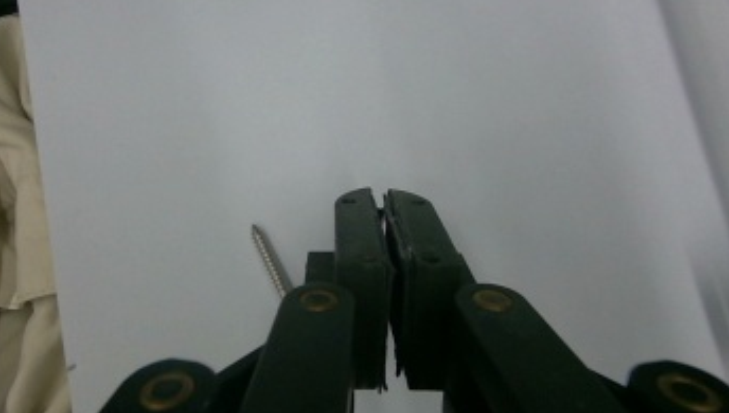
- In this photo, does the point at [668, 54] lie less than 2 inches from the point the shot was taken from?
- No.
- Measure how far the point at [560, 320] and the point at [499, 147] are from each other. A rough figure will do.
- 2 inches.
- Say the depth of the point at [560, 320]. A rough figure will do.
- 5 inches.
- please estimate depth for the point at [719, 11]
A rough figure will do.
- 5 inches.
